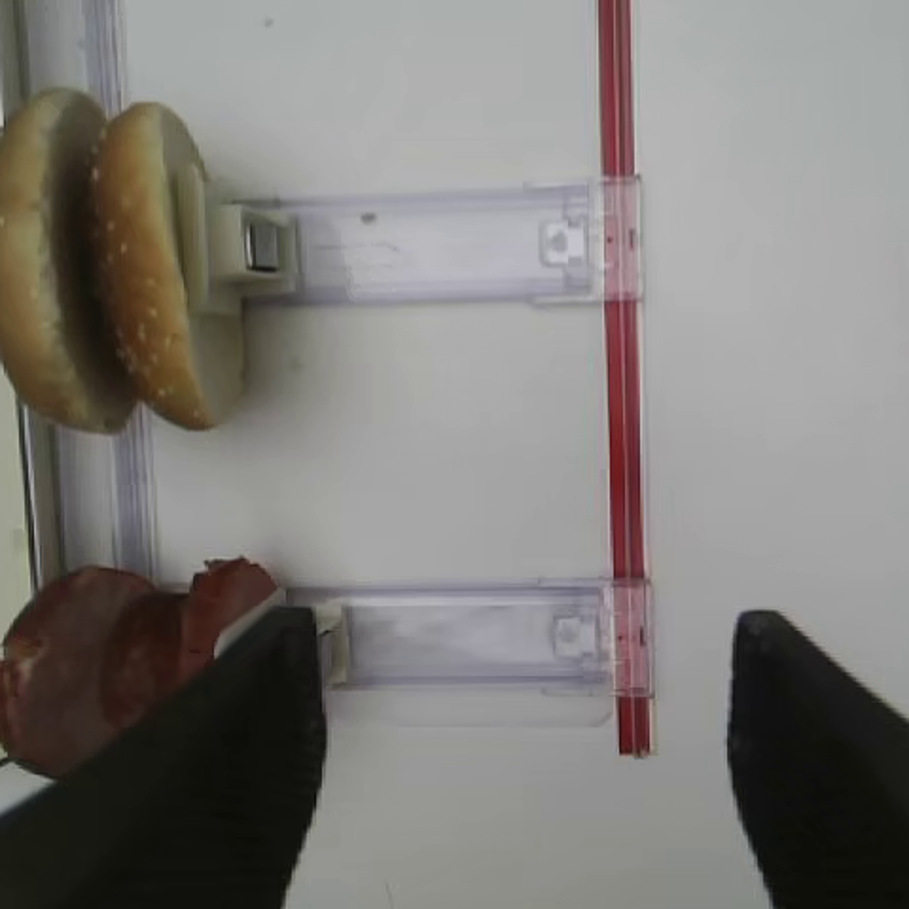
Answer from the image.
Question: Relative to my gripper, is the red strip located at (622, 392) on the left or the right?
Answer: right

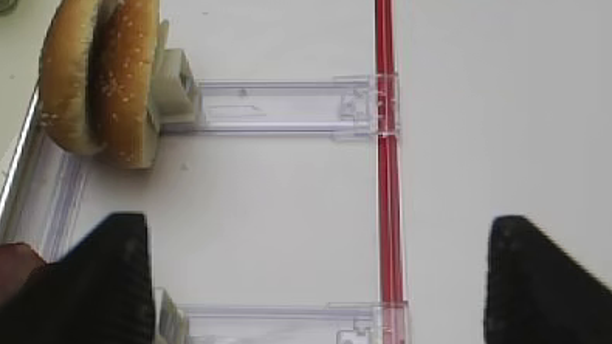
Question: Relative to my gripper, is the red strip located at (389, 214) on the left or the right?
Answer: right

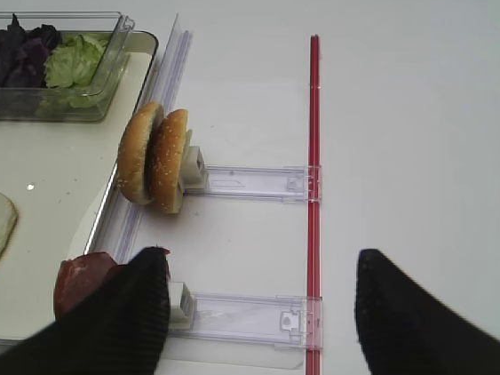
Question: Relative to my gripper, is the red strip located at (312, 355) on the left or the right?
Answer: right

